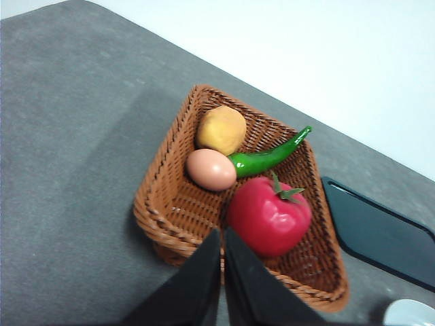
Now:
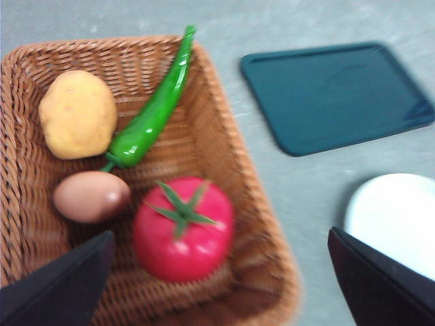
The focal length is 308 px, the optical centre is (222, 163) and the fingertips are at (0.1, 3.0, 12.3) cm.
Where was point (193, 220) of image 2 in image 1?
[288, 199]
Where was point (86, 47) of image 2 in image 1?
[241, 105]
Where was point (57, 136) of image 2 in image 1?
[213, 125]
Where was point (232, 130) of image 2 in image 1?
[319, 188]
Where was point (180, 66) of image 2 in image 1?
[293, 143]
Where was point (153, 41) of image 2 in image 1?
[280, 124]
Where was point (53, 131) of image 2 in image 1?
[213, 121]
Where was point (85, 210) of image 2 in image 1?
[205, 171]
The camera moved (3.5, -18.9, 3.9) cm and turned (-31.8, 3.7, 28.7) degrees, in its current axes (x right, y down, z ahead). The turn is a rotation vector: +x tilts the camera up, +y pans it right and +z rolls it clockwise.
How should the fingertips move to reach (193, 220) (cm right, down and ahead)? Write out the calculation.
In image 1: (288, 199)
Lens distortion: small
Without the rotation = (288, 199) rotated by (31.8, -3.7, -28.7) degrees = (239, -10)
Disparity in y = -10 - 220 = -230 px
Pixels from centre = -10 - 163 = -173 px
Depth = (focal length * move down - pixels from centre * move ahead) / disparity = (308 * (-18.9) - (-173) * 3.9) / (-230) = (-5821.2 - (-674.7)) / (-230) = -5146.5 / (-230) = 22.4 cm
Right of the camera = (x - centre x) * depth / focal length = (193 - 222) * 22.4 / 308 = -2.1 cm
Down from the camera = (y - centre y) * depth / focal length = (220 - 163) * 22.4 / 308 = 4.1 cm
Offset = (right, down, depth) - fingertips = (-2.1, 4.1, 22.4) - (0.1, 3.0, 12.3) = (-2.2, 1.1, 10.1) cm
If I closed now, would that point be between the fingertips? no
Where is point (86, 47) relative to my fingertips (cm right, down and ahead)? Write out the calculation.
In image 1: (241, 105)
Lens distortion: small
Without the rotation = (241, 105) rotated by (31.8, -3.7, -28.7) degrees = (132, -107)
Disparity in y = -107 - 47 = -154 px
Pixels from centre = -107 - 163 = -270 px
Depth = (focal length * move down - pixels from centre * move ahead) / disparity = (308 * (-18.9) - (-270) * 3.9) / (-154) = (-5821.2 - (-1053)) / (-154) = -4768.2 / (-154) = 31.0 cm
Right of the camera = (x - centre x) * depth / focal length = (86 - 222) * 31.0 / 308 = -13.7 cm
Down from the camera = (y - centre y) * depth / focal length = (47 - 163) * 31.0 / 308 = -11.7 cm
Offset = (right, down, depth) - fingertips = (-13.7, -11.7, 31.0) - (0.1, 3.0, 12.3) = (-13.8, -14.7, 18.7) cm
If I closed now, would that point be between the fingertips? no
